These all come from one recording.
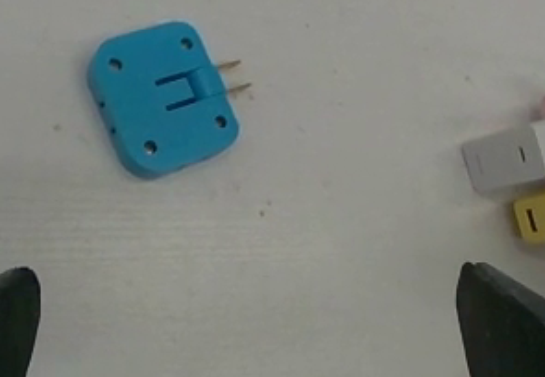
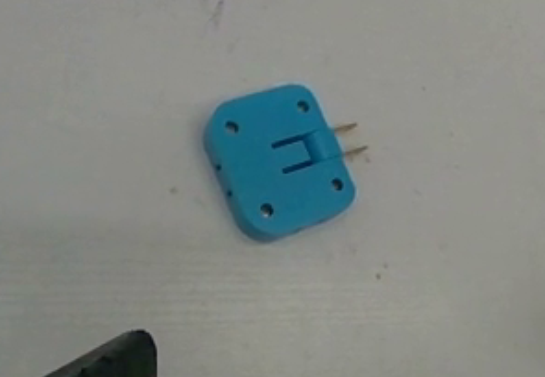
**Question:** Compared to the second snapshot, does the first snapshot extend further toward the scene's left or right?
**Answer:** Right.

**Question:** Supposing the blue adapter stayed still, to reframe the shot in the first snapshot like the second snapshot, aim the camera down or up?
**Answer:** Up.

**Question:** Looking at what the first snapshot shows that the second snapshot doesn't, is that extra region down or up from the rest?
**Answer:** Down.

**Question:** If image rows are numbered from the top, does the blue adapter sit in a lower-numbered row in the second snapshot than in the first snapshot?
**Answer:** No.

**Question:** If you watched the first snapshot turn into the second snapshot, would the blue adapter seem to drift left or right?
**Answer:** Right.

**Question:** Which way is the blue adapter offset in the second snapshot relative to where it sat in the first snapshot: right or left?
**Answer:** Right.

